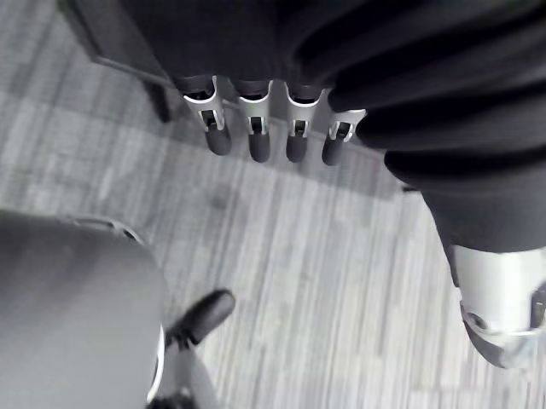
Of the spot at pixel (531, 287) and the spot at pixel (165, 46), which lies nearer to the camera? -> Closer: the spot at pixel (165, 46)
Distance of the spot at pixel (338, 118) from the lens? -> It's roughly 14.5 cm from the lens.
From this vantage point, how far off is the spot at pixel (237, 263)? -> Looks like 62.9 cm.
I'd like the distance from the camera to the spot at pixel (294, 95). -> The depth is 13.4 cm.
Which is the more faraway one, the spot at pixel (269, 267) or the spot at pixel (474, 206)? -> The spot at pixel (269, 267) is further away.
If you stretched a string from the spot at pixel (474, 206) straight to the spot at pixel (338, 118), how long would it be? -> Approximately 8.3 cm.
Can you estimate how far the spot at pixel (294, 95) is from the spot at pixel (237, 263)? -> Roughly 54.1 cm.
